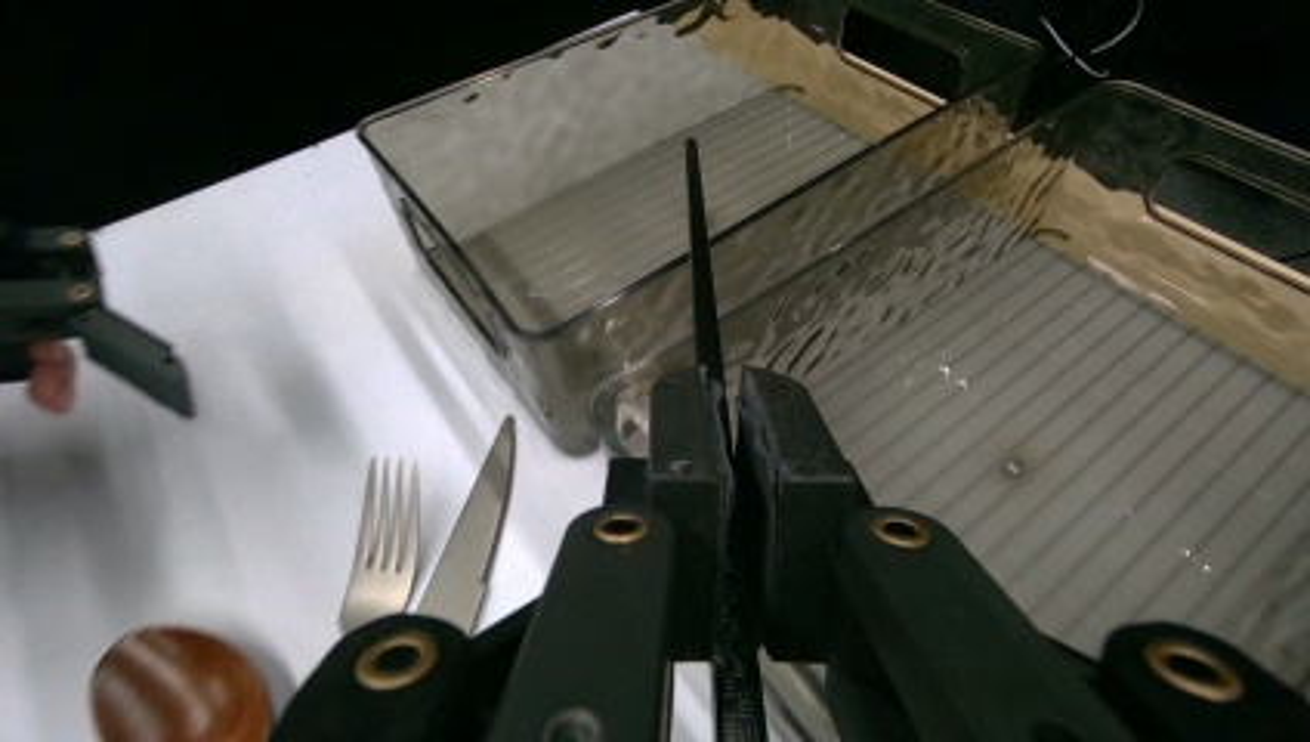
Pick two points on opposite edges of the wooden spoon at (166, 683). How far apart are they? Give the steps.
Real size ≈ 5.2 cm
Edge pixels: (91, 683), (264, 683)
Apparent size = 264 − 91 = 173 px
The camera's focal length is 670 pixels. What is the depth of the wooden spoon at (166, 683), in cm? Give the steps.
Distance from the camera = focal length × real size / apparent size = 670 × 5.2 / 173 = 20.1 cm
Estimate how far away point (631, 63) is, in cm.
34.8
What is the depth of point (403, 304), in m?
0.328
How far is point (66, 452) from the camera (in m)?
0.288
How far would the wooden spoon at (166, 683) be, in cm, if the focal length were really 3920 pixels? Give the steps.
Distance from the camera = focal length × real size / apparent size = 3920 × 5.2 / 173 = 117.8 cm
